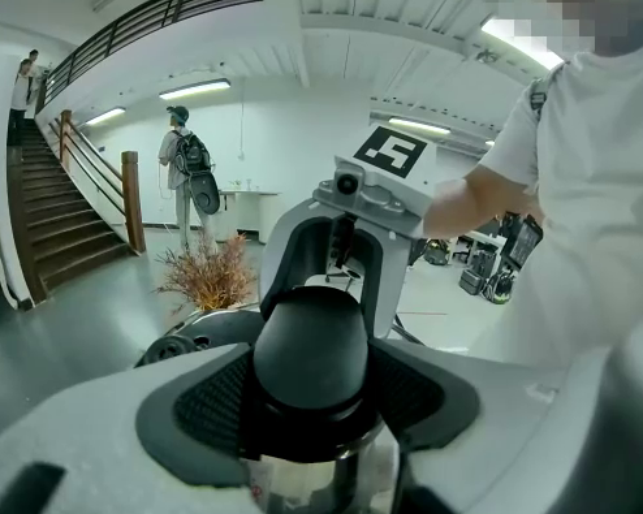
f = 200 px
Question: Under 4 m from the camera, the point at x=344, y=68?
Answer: Yep

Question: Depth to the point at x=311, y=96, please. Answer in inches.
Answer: It's 96.0 in away.

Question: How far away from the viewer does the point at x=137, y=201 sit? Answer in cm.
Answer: Its depth is about 180.6 cm.

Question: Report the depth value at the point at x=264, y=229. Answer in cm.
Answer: Depth: 276.0 cm.

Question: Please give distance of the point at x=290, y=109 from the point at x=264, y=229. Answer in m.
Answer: 1.882 m or so.

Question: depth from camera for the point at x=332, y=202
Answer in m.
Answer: Estimated at 0.171 m.

